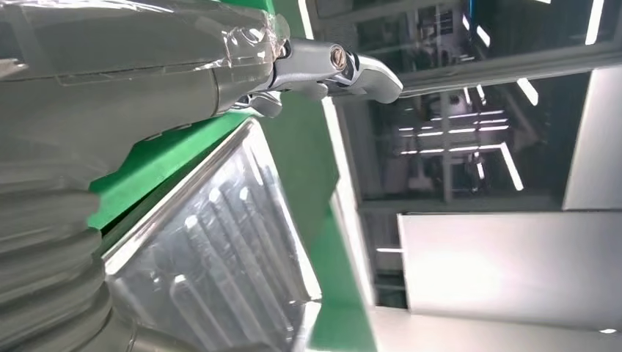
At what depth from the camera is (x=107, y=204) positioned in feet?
0.538

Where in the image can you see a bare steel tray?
(220,248)
